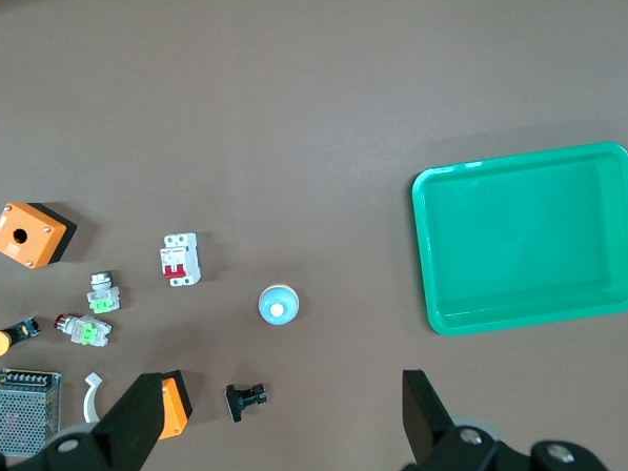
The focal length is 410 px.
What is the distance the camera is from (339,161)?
2.107 feet

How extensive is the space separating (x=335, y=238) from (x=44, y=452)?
564 millimetres

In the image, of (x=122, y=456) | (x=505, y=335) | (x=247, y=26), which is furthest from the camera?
(x=505, y=335)

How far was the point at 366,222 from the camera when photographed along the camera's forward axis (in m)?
0.652

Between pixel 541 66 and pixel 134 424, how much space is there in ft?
2.373

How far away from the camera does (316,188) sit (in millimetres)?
646

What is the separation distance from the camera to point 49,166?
642 millimetres

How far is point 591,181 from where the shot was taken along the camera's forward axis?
0.644 m

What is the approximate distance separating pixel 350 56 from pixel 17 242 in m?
0.574

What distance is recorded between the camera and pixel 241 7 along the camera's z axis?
2.032 feet

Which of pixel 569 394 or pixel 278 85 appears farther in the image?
pixel 569 394

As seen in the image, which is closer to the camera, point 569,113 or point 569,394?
point 569,113

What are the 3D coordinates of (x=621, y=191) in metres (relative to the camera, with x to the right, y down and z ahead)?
(0.478, -0.068, 0.632)

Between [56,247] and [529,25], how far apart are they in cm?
80.9

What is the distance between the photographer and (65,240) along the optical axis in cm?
63.7

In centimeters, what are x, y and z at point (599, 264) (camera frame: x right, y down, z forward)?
(46.0, 4.6, 65.7)

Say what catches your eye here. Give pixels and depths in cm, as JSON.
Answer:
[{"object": "orange box", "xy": [171, 403], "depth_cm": 61.5}]

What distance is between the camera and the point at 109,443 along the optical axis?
11.3cm
